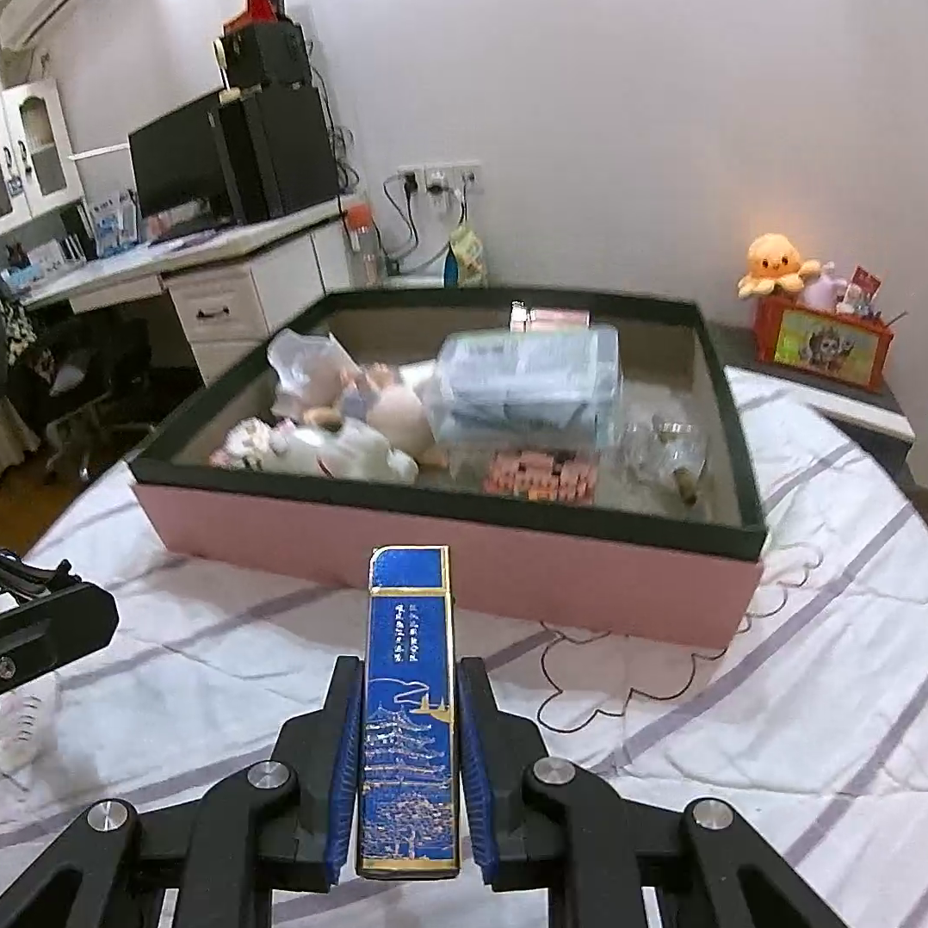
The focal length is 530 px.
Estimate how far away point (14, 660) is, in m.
0.097
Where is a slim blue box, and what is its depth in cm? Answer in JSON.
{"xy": [408, 765], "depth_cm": 9.2}
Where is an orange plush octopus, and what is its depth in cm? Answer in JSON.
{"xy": [771, 260], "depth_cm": 82.6}
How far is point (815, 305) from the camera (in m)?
0.809
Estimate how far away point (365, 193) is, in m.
1.313
